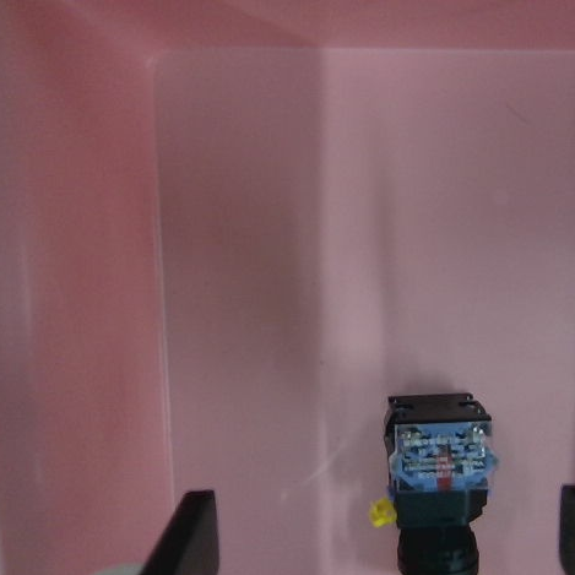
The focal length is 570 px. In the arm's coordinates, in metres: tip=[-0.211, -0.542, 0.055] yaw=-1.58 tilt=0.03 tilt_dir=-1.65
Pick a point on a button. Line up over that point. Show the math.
Button: pixel (438, 484)
Where the gripper would land: (371, 433)
Error right in the image ≈ 0.020 m
Error up in the image ≈ -0.007 m
Image right, in the arm's axes = (cos(yaw), sin(yaw)) = (cos(-1.58), sin(-1.58)) = (-0.009, -1.000)
Image up, in the arm's axes = (-sin(yaw), cos(yaw)) = (1.000, -0.009)
Move = error right × image right + error up × image up = 0.020 × (-0.009, -1.000) + (-0.007) × (1.000, -0.009) = (-0.007, -0.020) m
Target = tip + move = (-0.211, -0.542) + (-0.007, -0.020) = (-0.218, -0.562) m
Distance to move = √((-0.007)² + (-0.020)²) = 0.021 m
Lined up already (within 0.02 m)? 0.021 ≥ 0.02, so no
